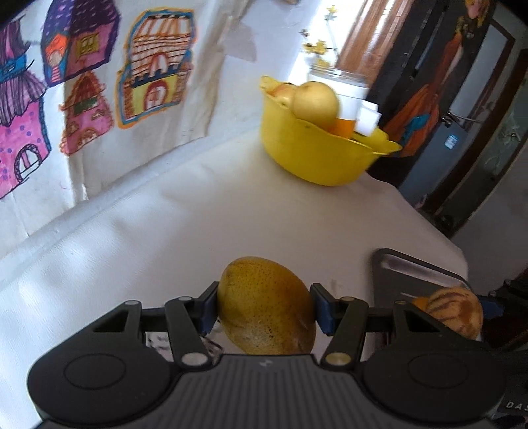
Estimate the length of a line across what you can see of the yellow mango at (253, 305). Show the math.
Real size: about 4.8 cm
Edges: (217, 305), (313, 305)
Size in the image = 313 - 217 = 96 px
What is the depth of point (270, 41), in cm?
26.4
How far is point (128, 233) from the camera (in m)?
0.19
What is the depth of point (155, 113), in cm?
18.8
